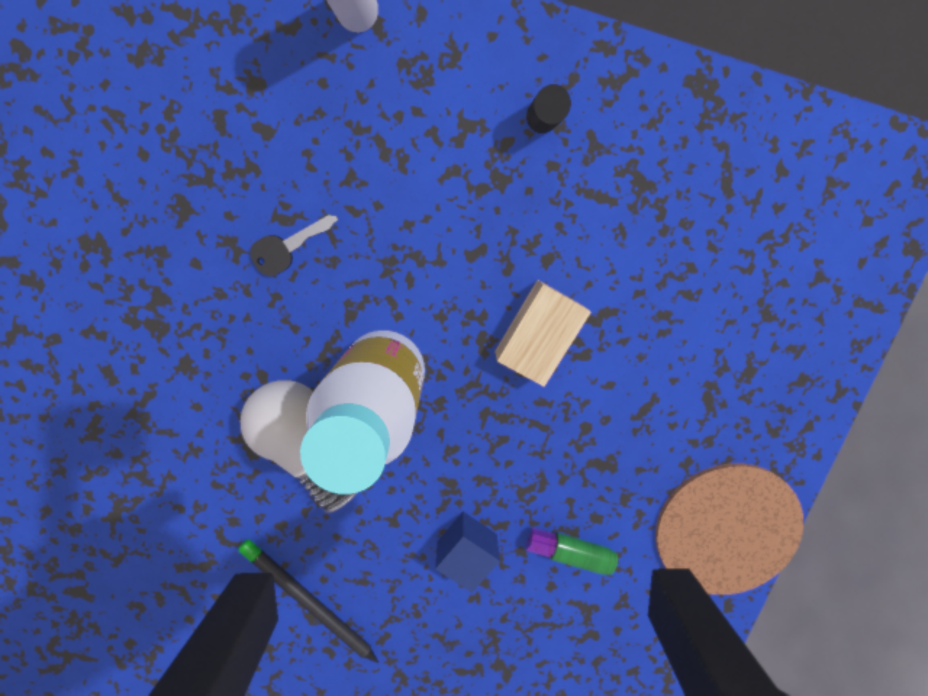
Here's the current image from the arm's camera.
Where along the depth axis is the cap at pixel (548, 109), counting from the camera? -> Depth: 231 mm.
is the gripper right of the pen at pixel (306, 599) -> yes
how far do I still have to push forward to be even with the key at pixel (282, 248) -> Estimated 174 mm.
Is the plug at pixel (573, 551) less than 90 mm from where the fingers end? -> no
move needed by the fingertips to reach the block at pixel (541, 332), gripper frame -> 40 mm to the right, 24 mm up and 158 mm forward in the hand's frame.
